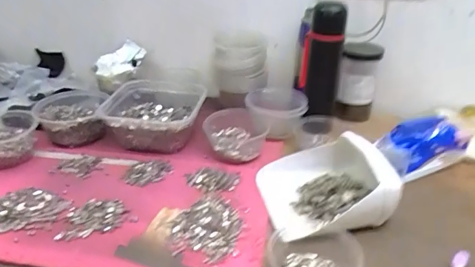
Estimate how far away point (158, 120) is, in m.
0.739
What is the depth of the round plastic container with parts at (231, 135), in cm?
71.2
